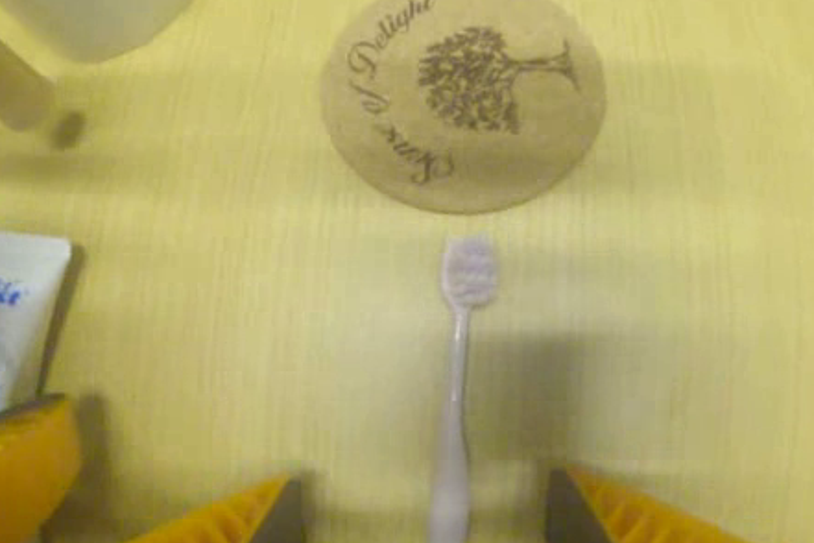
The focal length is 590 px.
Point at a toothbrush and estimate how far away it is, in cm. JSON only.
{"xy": [471, 270], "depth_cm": 15.9}
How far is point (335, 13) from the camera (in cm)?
18.9
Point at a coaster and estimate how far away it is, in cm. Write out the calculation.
Location: (464, 91)
Edge pixels: (322, 96), (604, 96)
Size in pixels = 604 - 322 = 282 px
Actual size ≈ 8.7 cm
Distance = focal length * actual size / size in pixels = 590 * 8.7 / 282 = 18.2 cm
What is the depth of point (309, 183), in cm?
17.2
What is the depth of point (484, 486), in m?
0.15
